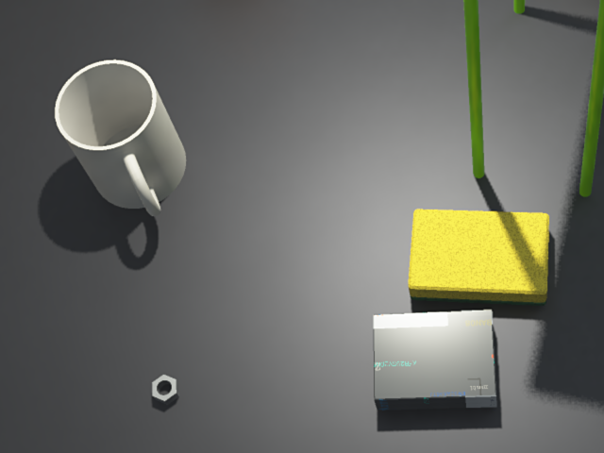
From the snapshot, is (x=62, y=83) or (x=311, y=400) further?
(x=62, y=83)

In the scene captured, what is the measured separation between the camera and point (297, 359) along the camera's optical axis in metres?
1.00

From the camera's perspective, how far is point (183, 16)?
1.16 meters

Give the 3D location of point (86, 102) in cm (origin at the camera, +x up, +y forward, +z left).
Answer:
(10.4, 105.4, 18.0)

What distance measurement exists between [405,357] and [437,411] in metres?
0.05

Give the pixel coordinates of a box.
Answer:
[434,360]

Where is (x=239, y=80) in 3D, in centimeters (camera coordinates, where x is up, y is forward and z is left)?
(13.0, 112.4, 5.6)

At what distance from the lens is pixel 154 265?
3.464 feet

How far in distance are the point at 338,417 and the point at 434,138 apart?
25.6 cm

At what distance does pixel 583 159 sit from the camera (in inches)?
38.40

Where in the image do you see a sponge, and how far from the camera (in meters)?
(479, 257), 0.987 meters

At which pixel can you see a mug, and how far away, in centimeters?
(111, 118), 109.3 centimeters

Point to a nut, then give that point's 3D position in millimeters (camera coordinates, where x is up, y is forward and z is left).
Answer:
[162, 382], at (-124, 1003, 111)

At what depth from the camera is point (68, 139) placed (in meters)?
1.00

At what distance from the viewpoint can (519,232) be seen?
0.99 meters

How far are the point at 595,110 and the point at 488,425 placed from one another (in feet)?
0.82

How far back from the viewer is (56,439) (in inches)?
39.44

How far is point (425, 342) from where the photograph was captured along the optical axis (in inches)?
37.89

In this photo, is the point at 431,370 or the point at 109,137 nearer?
the point at 431,370

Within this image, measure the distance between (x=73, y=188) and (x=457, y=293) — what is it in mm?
352
